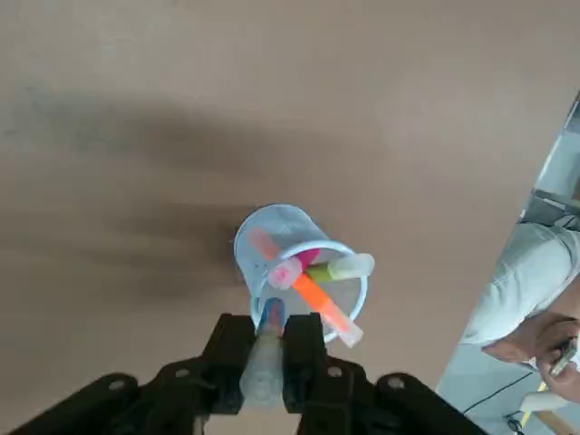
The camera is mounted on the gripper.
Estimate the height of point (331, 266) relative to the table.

Its height is 9.1 cm.

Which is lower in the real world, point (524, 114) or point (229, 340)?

Point (524, 114) is lower.

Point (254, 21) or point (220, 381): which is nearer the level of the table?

It's point (254, 21).

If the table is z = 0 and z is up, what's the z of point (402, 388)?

Its height is 23.7 cm.

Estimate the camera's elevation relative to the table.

The camera is at 29.5 cm.

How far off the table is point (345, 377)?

Its height is 22.8 cm.

